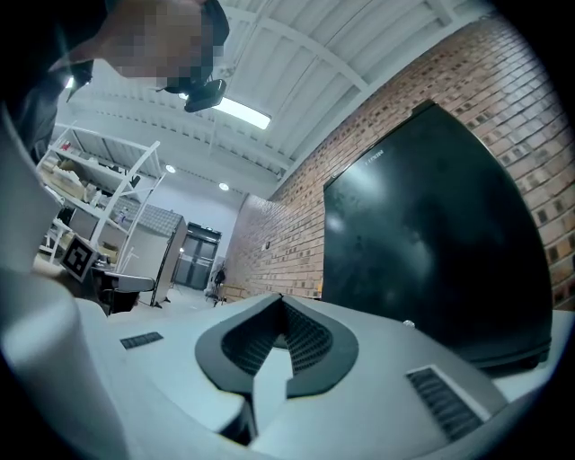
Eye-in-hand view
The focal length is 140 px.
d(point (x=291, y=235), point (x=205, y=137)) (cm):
229
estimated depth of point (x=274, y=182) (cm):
245
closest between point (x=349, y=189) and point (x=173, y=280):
point (x=349, y=189)
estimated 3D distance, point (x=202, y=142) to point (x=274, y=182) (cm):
153
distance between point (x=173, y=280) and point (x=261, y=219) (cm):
497
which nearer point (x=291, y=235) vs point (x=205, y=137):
point (x=291, y=235)
